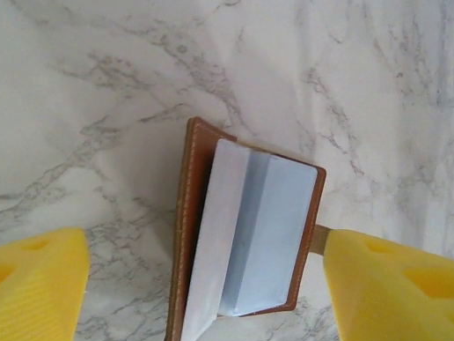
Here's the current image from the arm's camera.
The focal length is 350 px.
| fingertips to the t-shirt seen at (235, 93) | No t-shirt in this image |
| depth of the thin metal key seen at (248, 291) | Not in this picture |
